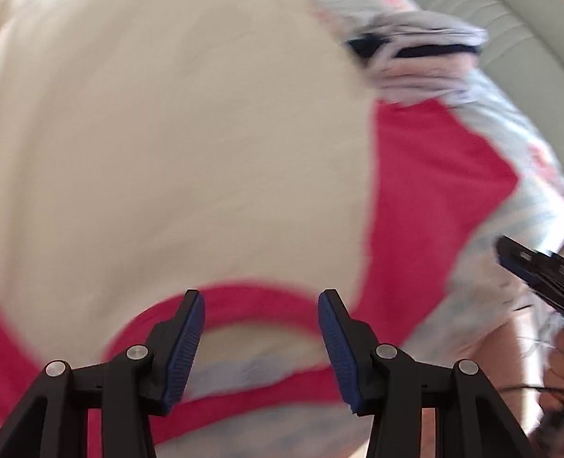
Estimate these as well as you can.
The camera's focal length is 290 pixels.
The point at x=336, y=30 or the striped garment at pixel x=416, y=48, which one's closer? the striped garment at pixel x=416, y=48
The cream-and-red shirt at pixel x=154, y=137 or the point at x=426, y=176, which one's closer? the cream-and-red shirt at pixel x=154, y=137
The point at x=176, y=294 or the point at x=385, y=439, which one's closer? the point at x=385, y=439
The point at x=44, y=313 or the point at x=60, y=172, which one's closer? the point at x=44, y=313
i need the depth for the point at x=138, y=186 17.0 centimeters
